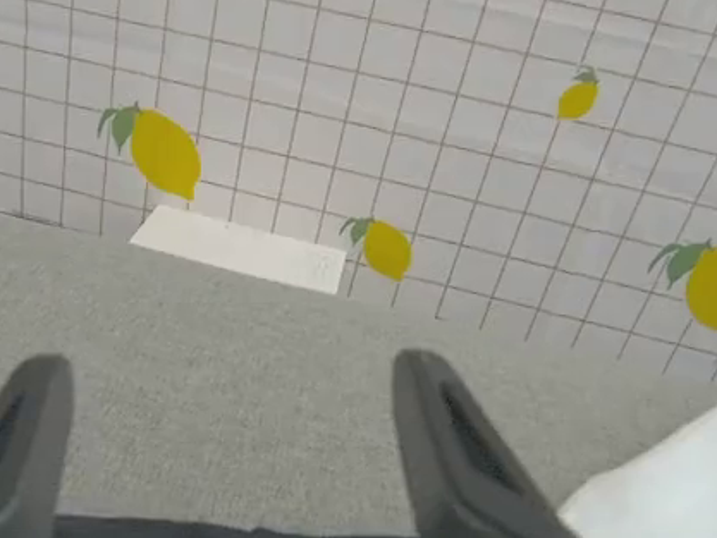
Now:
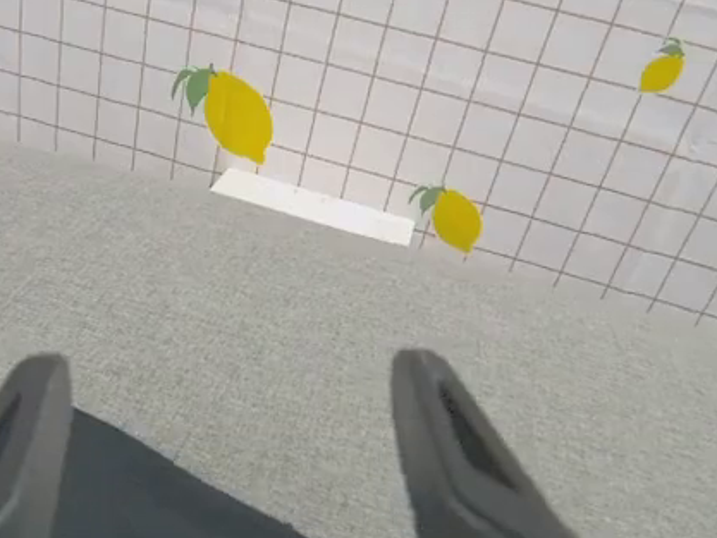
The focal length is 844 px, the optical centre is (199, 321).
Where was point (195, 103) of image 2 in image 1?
[121, 142]
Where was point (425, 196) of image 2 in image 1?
[355, 228]
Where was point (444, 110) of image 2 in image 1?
[369, 142]
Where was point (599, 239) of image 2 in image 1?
[527, 264]
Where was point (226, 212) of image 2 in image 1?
[135, 266]
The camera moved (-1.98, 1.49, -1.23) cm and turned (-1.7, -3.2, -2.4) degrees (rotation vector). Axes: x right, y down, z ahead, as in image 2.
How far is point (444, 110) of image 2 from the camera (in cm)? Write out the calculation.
In image 1: (369, 142)
Lens distortion: small
Corrected for the turn = (369, 142) rotated by (1.7, 3.2, 2.4) degrees = (428, 122)
Parallax in x = 428 - 444 = -16 px
Pixels from centre = 428 - 199 = 229 px
Depth = (focal length * move right - pixels from centre * move ahead) / parallax = (844 * (-1.98) - 229 * (-1.23)) / (-16) = (-1671.12 - (-281.67)) / (-16) = -1389.45 / (-16) = 86.8 cm
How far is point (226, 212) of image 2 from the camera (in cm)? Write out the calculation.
In image 1: (135, 266)
Lens distortion: small
Corrected for the turn = (135, 266) rotated by (1.7, 3.2, 2.4) degrees = (185, 239)
Parallax in x = 185 - 226 = -41 px
Pixels from centre = 185 - 199 = -14 px
Depth = (focal length * move right - pixels from centre * move ahead) / parallax = (844 * (-1.98) - (-14) * (-1.23)) / (-41) = (-1671.12 - 17.22) / (-41) = -1688.34 / (-41) = 41.2 cm
